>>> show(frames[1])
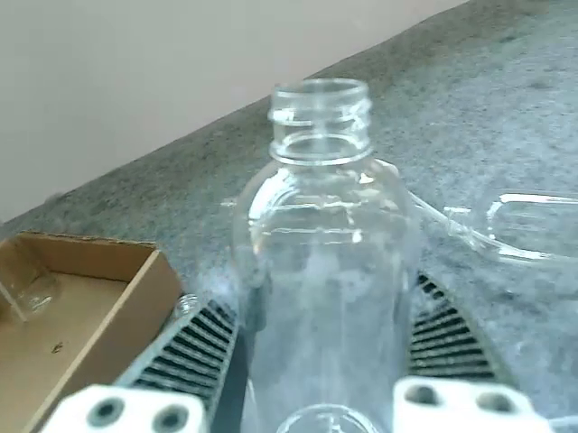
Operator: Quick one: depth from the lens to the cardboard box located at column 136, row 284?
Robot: 23.4 cm
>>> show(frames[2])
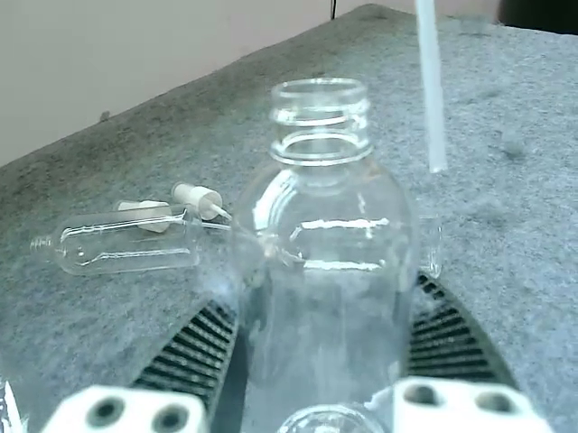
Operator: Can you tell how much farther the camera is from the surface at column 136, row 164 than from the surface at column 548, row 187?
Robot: 8.1 cm
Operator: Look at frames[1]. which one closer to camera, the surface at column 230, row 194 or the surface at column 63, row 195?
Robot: the surface at column 230, row 194
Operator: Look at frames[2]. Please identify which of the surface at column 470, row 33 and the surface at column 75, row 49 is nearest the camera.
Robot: the surface at column 75, row 49
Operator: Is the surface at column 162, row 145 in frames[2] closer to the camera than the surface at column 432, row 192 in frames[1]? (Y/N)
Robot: N
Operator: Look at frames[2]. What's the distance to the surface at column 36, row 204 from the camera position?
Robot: 34.7 cm
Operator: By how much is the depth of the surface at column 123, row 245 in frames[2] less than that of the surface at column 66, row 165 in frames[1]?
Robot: 11.1 cm
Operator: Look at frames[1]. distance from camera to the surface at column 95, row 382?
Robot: 20.9 cm
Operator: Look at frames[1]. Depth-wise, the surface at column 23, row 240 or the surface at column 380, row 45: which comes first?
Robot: the surface at column 23, row 240
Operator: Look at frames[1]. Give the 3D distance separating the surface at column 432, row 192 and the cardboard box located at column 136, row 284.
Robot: 20.3 cm
